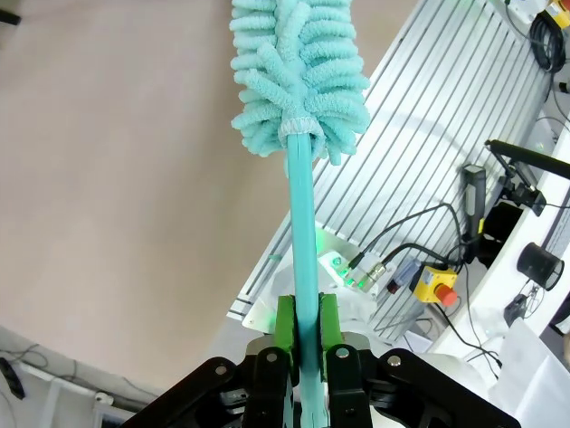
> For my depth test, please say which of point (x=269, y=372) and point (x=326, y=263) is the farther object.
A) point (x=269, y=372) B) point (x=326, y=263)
B
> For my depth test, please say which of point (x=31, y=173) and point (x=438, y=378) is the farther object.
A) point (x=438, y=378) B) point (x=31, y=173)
B
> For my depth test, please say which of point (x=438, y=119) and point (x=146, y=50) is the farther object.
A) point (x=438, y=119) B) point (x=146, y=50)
A
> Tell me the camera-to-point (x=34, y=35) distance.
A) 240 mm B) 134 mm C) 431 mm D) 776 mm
A
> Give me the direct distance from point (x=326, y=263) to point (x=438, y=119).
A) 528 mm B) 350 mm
B
